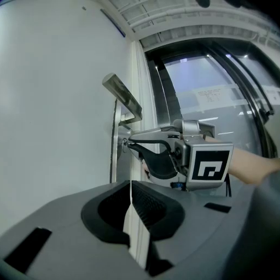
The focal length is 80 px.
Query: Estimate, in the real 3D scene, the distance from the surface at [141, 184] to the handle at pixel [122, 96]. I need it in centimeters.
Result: It comes to 14.2cm.
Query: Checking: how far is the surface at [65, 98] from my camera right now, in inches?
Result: Close to 3.6in.
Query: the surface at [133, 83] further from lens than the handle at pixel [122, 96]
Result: yes
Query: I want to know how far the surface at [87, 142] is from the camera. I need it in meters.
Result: Somewhere near 0.124m.
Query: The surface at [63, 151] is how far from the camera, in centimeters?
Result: I'd say 8.6cm.
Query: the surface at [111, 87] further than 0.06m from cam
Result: yes
